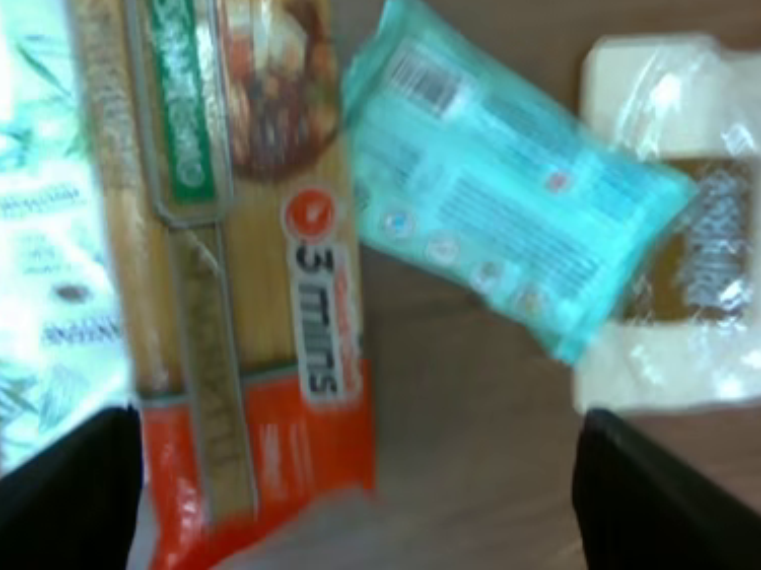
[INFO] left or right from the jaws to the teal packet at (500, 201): right
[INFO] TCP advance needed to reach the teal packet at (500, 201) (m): 0.141
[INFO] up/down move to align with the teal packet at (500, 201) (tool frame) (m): 0.025 down
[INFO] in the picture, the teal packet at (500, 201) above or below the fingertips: above
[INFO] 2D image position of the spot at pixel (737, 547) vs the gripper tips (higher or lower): lower
